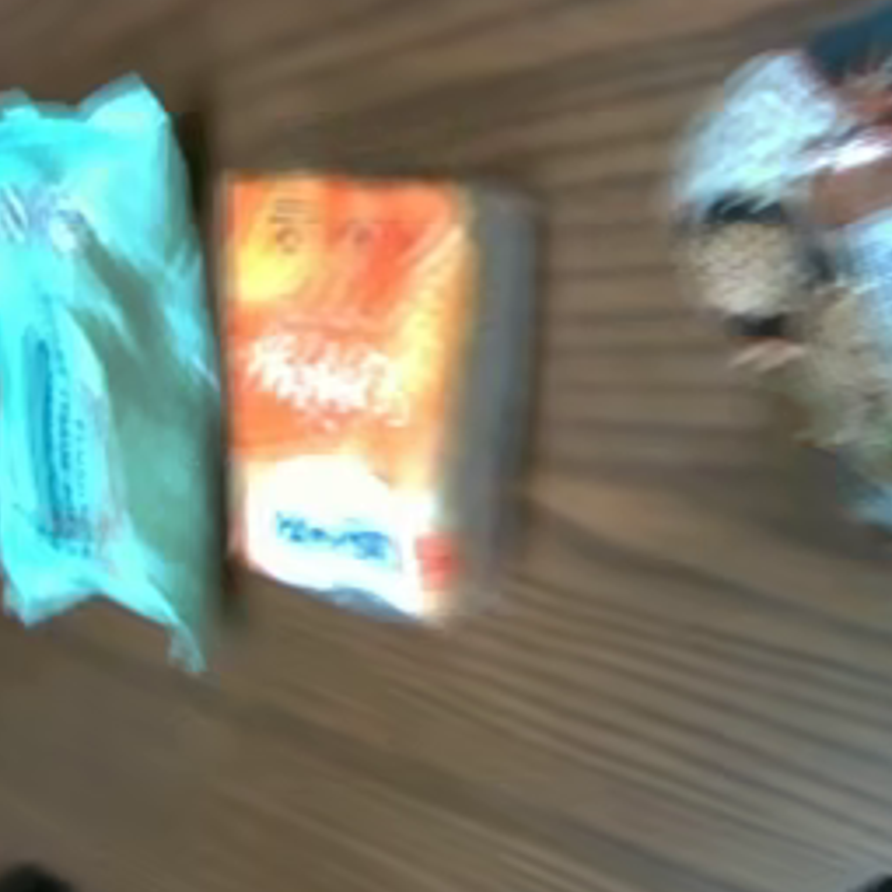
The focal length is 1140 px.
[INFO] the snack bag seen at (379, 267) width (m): 0.052
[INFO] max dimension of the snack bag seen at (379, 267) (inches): 2.9
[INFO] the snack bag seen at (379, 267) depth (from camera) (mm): 186
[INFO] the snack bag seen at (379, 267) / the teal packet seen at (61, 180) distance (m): 0.090
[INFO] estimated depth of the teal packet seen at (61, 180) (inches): 9.2
